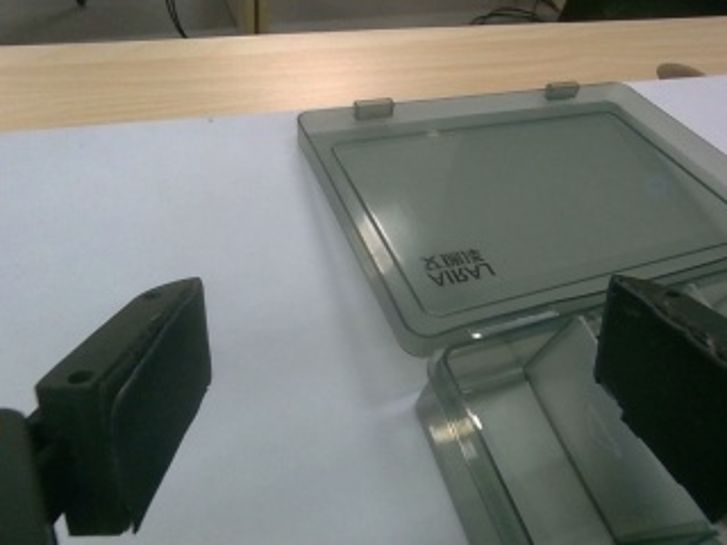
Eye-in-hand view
Input: the point at (23, 439) further from lens than the point at (387, 516)
1: No
2: Yes
Output: 1
Input: I'd like the distance from the camera to the point at (310, 459).
1: 7.4cm
2: 15.6cm
Output: 2
Input: The point at (319, 69) or the point at (596, 450), farther from camera?
1: the point at (319, 69)
2: the point at (596, 450)
Output: 1
